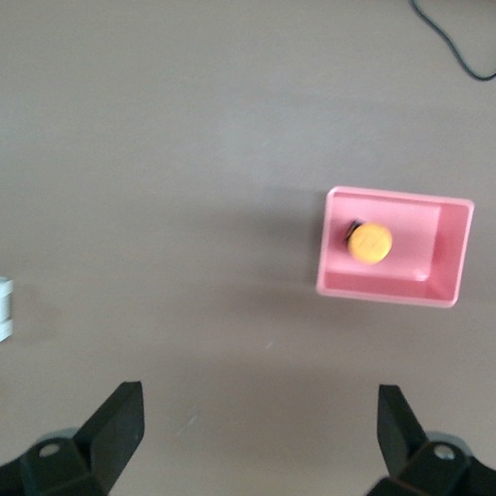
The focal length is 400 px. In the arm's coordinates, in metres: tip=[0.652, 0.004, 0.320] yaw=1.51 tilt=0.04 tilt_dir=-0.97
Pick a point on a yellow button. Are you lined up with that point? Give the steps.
Yellow button: pixel (369, 242)
Where the gripper would land: (287, 261)
Error right in the image ≈ 0.083 m
Error up in the image ≈ 0.032 m
Image right, in the arm's axes = (cos(yaw), sin(yaw)) = (cos(1.51), sin(1.51)) = (0.061, 0.998)
Image up, in the arm's axes = (-sin(yaw), cos(yaw)) = (-0.998, 0.061)
Move = error right * image right + error up * image up = 0.083 * (0.061, 0.998) + 0.032 * (-0.998, 0.061) = (-0.027, 0.085) m
Target = tip + move = (0.652, 0.004) + (-0.027, 0.085) = (0.625, 0.089) m
Distance to move = sqrt((-0.027)^2 + 0.085^2) = 0.089 m
Lined up (within 0.02 m)? 0.089 >= 0.02, so no
